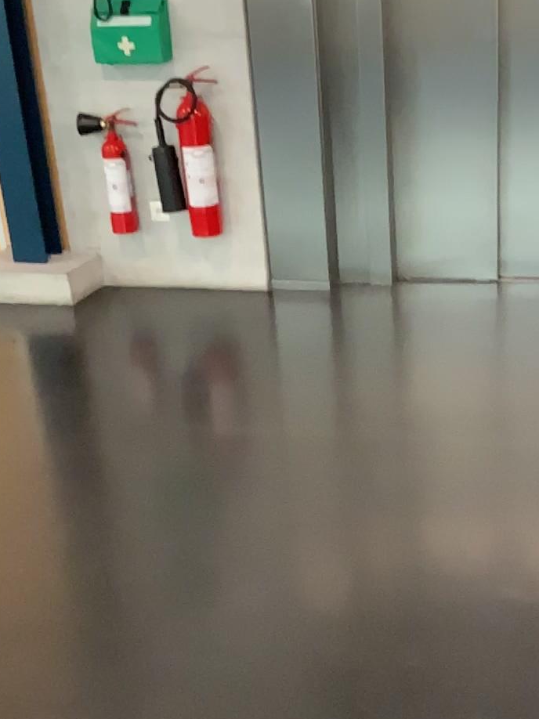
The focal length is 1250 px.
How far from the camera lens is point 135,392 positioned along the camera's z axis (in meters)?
4.44

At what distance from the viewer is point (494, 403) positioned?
4.07 m

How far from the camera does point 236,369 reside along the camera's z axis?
4.57m

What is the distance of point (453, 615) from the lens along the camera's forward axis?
9.40 feet

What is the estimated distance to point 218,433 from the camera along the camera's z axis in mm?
4018

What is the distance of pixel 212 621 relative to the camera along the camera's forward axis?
9.64ft

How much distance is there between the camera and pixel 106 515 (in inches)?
139

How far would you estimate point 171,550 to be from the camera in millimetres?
3292
